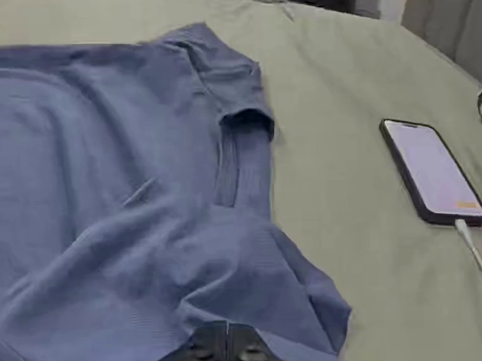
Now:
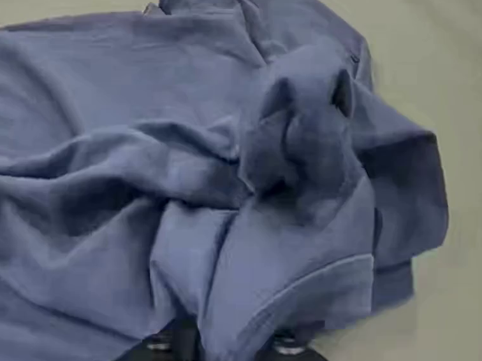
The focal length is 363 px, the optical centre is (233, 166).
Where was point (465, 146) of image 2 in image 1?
[341, 180]
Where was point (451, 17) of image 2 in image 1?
[353, 89]
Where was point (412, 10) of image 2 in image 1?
[320, 85]
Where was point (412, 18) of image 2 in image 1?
[318, 91]
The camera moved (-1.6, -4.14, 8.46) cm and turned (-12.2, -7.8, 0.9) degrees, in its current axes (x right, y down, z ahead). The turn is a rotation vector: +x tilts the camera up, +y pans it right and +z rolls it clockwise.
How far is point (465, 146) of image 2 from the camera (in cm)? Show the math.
In image 1: (341, 180)
Lens distortion: too large to triangulate
Depth by eye ≈ 21.0 cm
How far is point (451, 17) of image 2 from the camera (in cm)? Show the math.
In image 1: (353, 89)
Lens distortion: too large to triangulate
Depth by eye ≈ 34.0 cm
